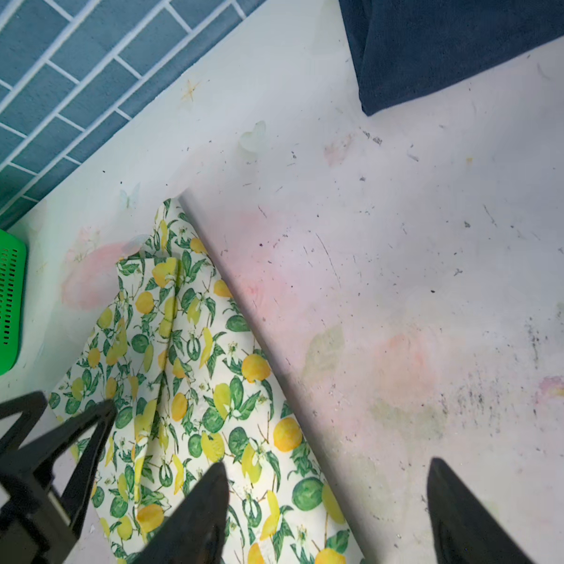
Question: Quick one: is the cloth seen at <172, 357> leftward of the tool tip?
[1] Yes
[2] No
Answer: [1]

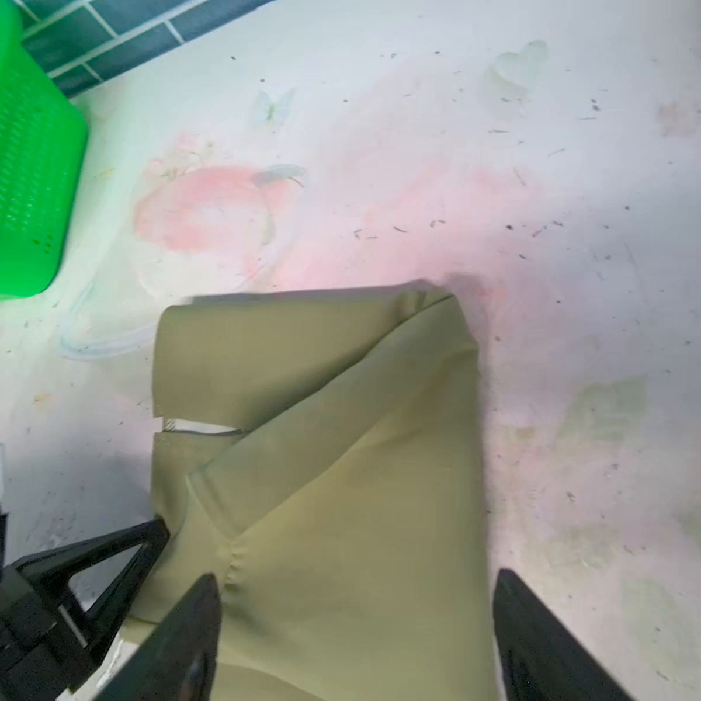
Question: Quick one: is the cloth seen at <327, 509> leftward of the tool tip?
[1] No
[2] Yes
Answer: [2]

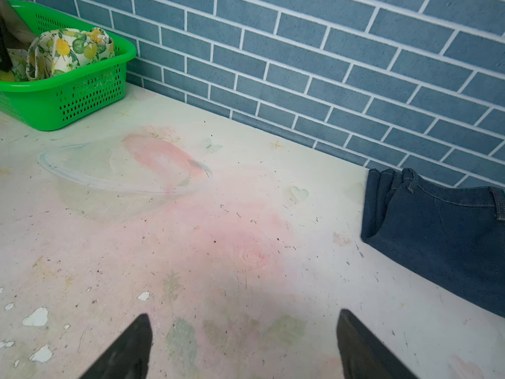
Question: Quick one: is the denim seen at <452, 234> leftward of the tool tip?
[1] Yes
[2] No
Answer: [2]

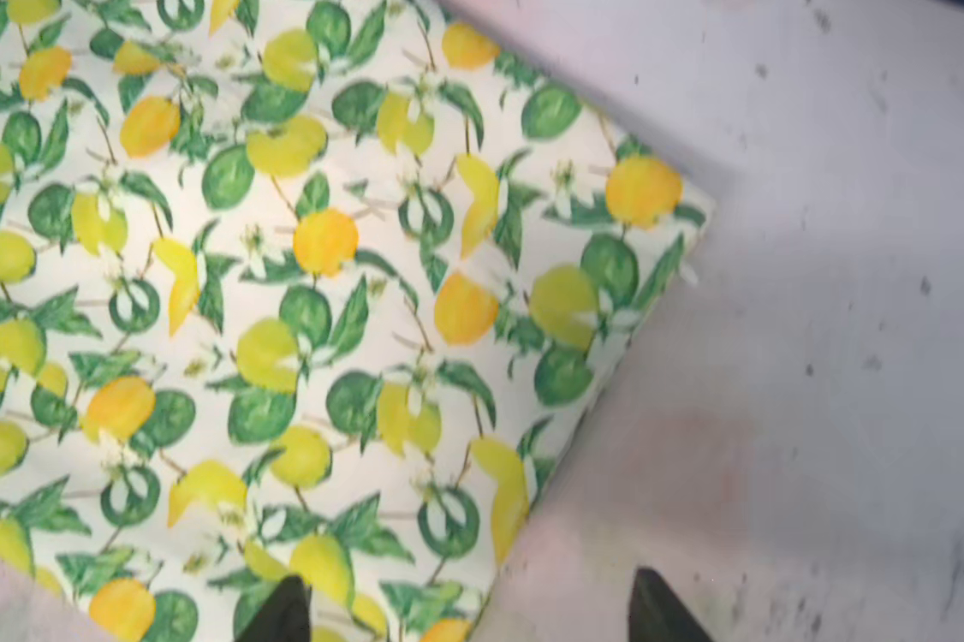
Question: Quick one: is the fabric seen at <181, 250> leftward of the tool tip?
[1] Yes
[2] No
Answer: [1]

